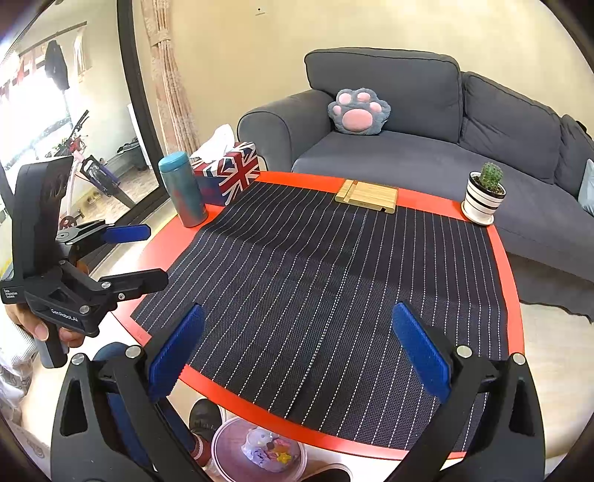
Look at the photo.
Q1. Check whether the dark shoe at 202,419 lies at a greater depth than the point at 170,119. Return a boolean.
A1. False

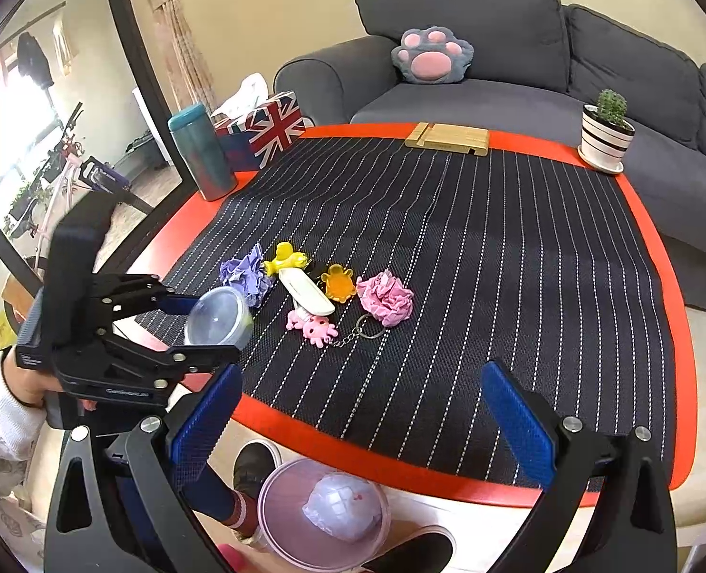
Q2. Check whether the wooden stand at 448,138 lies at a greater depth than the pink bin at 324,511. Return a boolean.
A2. False

